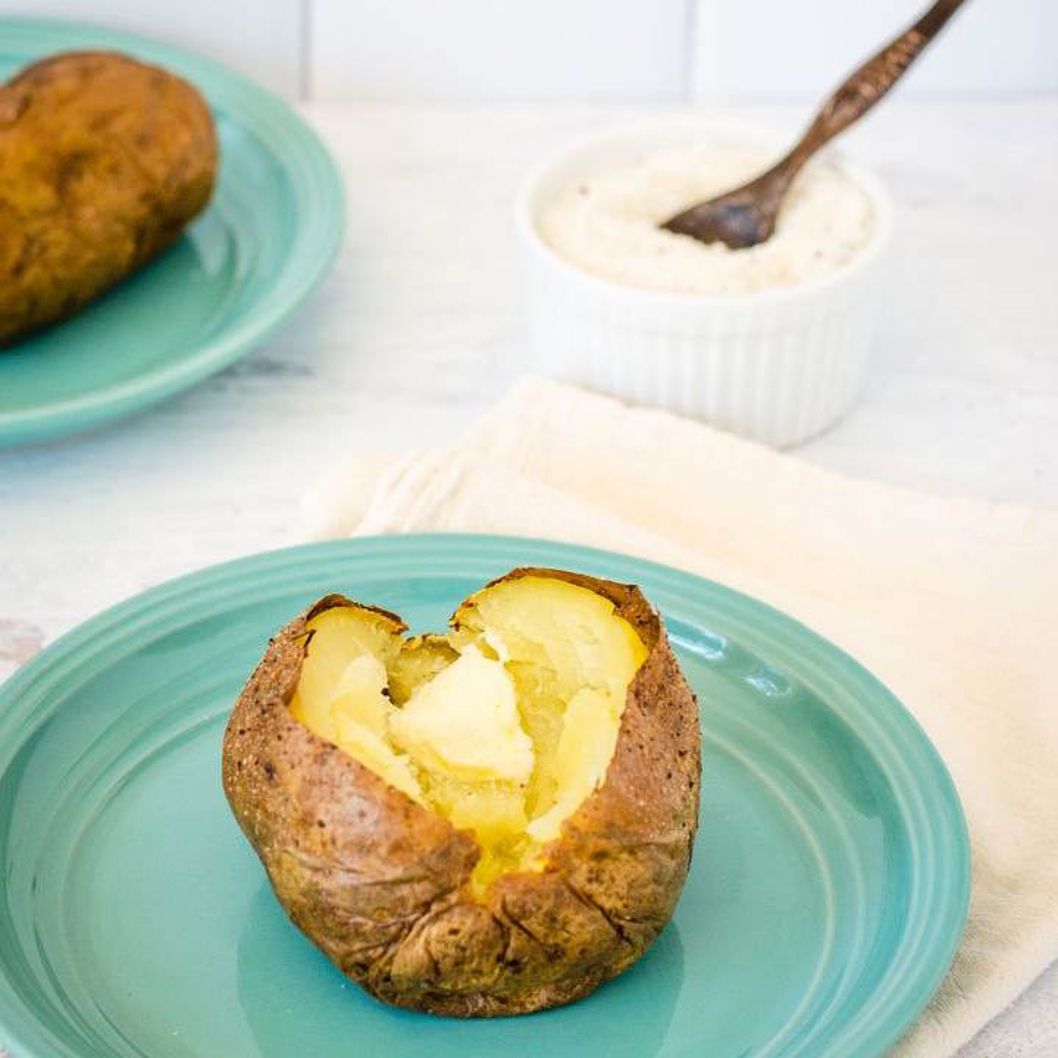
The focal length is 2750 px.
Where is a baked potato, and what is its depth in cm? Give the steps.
Pixel: (473, 789)
Edge pixels: (227, 794), (698, 785)
Size in pixels = √((698 - 227)² + (794 - 785)²) = 471 px
True size ≈ 8.3 cm
Depth = focal length × true size / size in pixels = 2750 × 8.3 / 471 = 48.5 cm
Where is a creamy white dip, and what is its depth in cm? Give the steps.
Pixel: (692, 265)
Edge pixels: (540, 224), (872, 224)
Size in pixels = 872 - 540 = 332 px
True size ≈ 8.3 cm
Depth = focal length × true size / size in pixels = 2750 × 8.3 / 332 = 68.8 cm
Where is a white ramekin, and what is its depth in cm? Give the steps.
Pixel: (697, 335)
Edge pixels: (526, 250), (864, 371)
Size in pixels = √((864 - 526)² + (371 - 250)²) = 359 px
True size ≈ 8.8 cm
Depth = focal length × true size / size in pixels = 2750 × 8.8 / 359 = 67.4 cm
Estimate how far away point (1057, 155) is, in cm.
82.4
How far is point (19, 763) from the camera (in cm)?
53.4
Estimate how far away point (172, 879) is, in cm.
52.1
